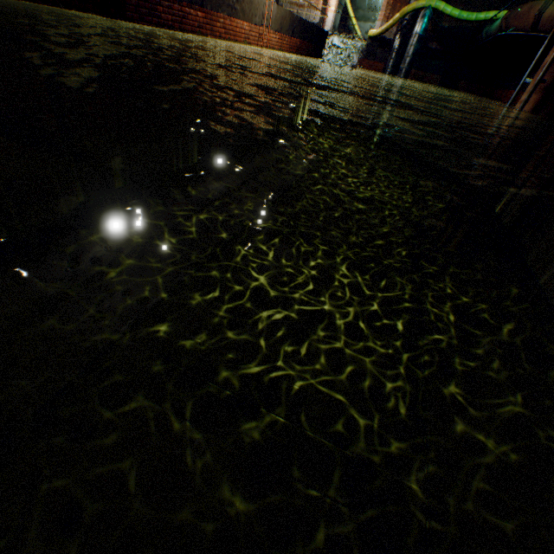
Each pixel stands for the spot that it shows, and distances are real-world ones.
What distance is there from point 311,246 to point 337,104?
59.7 feet

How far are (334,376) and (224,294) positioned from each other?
9.07 ft

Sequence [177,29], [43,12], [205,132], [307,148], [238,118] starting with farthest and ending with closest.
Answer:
[307,148], [238,118], [205,132], [177,29], [43,12]

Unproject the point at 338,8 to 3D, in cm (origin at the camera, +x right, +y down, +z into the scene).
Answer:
(491, -2162, 2228)

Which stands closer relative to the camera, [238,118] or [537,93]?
[537,93]

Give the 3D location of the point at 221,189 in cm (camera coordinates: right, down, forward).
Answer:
(-176, -277, 874)

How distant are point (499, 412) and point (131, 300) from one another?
656 cm

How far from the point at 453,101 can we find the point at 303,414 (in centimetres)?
2260

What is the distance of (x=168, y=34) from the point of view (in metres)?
6.02

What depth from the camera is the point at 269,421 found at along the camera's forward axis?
13.2ft

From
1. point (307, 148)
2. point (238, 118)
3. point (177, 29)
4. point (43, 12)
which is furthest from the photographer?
point (307, 148)

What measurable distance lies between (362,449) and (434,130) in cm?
2237

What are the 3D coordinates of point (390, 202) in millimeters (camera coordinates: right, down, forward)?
(4780, -3108, 11633)

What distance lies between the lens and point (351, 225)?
9.76 m

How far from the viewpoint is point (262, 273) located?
6.85 m

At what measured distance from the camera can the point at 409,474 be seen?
3820mm

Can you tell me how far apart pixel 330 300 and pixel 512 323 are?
3.91 meters

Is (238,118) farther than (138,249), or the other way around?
(238,118)

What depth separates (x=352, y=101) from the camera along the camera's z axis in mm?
20328

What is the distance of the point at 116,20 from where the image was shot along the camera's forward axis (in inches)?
191

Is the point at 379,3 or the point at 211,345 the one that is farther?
the point at 379,3

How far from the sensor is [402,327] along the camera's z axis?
6.02m

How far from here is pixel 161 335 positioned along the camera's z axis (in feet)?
15.7
